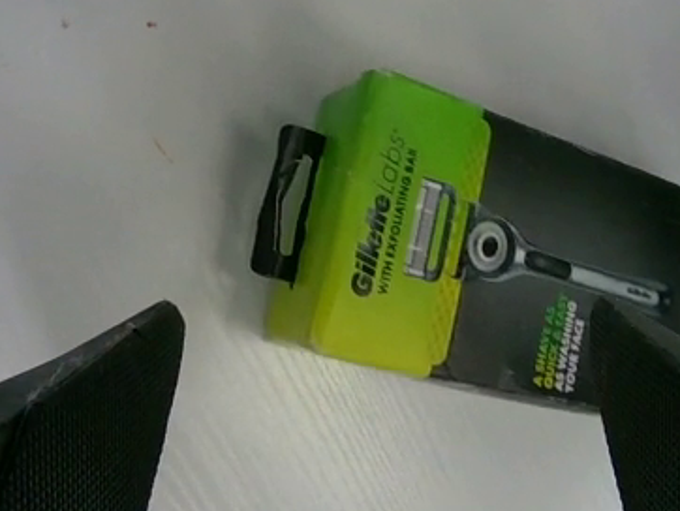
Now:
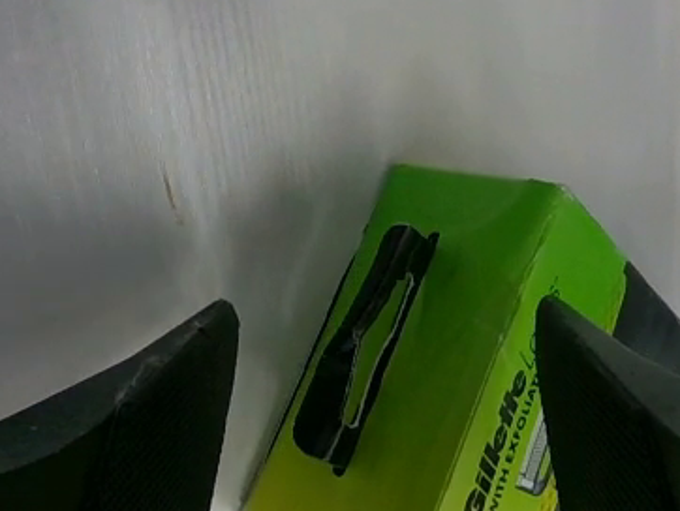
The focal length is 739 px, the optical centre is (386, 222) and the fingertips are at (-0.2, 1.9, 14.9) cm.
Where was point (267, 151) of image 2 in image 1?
[218, 109]
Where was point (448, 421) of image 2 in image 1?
[330, 233]
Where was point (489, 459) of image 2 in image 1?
[365, 253]
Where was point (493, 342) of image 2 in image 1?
[344, 177]
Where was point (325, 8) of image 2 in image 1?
[239, 16]
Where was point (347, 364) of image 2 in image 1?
[273, 217]
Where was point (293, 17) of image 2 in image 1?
[217, 28]
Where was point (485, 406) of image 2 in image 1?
[349, 218]
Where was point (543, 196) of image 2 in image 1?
[369, 79]
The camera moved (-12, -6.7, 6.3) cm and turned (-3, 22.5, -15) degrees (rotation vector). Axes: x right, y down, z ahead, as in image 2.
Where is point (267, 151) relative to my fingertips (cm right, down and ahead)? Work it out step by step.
Match in image 1: (218, 109)
Lens distortion: small
Corrected for the turn = (218, 109) rotated by (3, -22.5, 15) degrees = (-86, -46)
Parallax in x = -86 - 267 = -353 px
Pixels from centre = -86 - 386 = -472 px
Depth = (focal length · move right - pixels from centre · move ahead) / parallax = (739 · (-12) - (-472) · 6.3) / (-353) = (-8868 - (-2973.6)) / (-353) = -5894.4 / (-353) = 16.7 cm
Right of the camera = (x - centre x) · depth / focal length = (267 - 386) · 16.7 / 739 = -2.7 cm
Down from the camera = (y - centre y) · depth / focal length = (151 - 222) · 16.7 / 739 = -1.6 cm
Offset = (right, down, depth) - fingertips = (-2.7, -1.6, 16.7) - (-0.2, 1.9, 14.9) = (-2.5, -3.5, 1.8) cm
Between the fingers? no
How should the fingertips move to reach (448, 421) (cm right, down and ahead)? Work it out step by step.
Match in image 1: (330, 233)
Lens distortion: small
Corrected for the turn = (330, 233) rotated by (3, -22.5, 15) degrees = (20, 135)
Parallax in x = 20 - 448 = -428 px
Pixels from centre = 20 - 386 = -366 px
Depth = (focal length · move right - pixels from centre · move ahead) / parallax = (739 · (-12) - (-366) · 6.3) / (-428) = (-8868 - (-2305.8)) / (-428) = -6562.2 / (-428) = 15.3 cm
Right of the camera = (x - centre x) · depth / focal length = (448 - 386) · 15.3 / 739 = 1.3 cm
Down from the camera = (y - centre y) · depth / focal length = (421 - 222) · 15.3 / 739 = 4.1 cm
Offset = (right, down, depth) - fingertips = (1.3, 4.1, 15.3) - (-0.2, 1.9, 14.9) = (1.5, 2.2, 0.4) cm
Between the fingers? maybe
